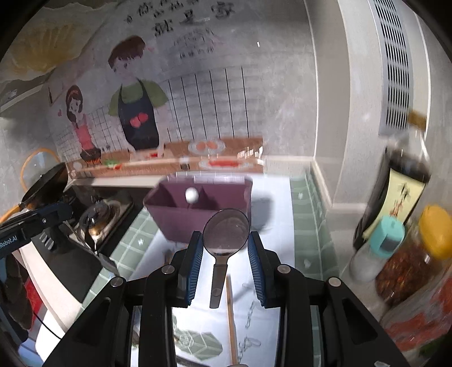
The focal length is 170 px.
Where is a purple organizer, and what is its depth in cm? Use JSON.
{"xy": [180, 222], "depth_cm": 29.2}
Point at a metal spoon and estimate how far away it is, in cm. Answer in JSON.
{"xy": [224, 234], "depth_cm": 12.3}
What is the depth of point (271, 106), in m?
0.391
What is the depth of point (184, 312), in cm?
22.5
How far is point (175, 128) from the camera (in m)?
0.488
